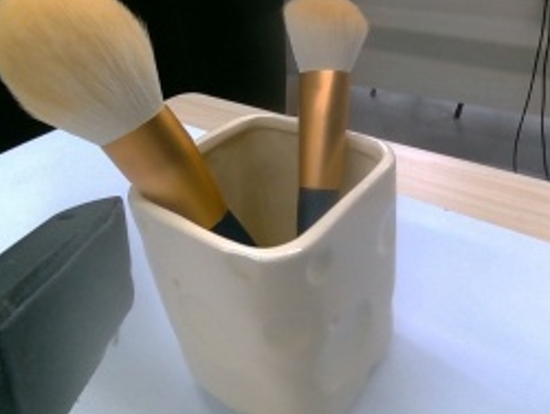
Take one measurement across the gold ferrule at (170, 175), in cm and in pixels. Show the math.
True size: about 2.3 cm
Endpoints: (145, 195), (198, 156)
Size in the image = sqrt((198 - 145)^2 + (195 - 156)^2) = 66 px
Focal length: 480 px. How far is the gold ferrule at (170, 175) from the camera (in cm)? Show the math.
Distance = focal length * true size / size in the image = 480 * 2.3 / 66 = 16.7 cm
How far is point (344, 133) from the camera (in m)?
0.187
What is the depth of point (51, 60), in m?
0.137
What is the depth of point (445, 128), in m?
1.806
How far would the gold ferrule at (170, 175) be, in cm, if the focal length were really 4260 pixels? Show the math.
Distance = focal length * true size / size in the image = 4260 * 2.3 / 66 = 148.5 cm
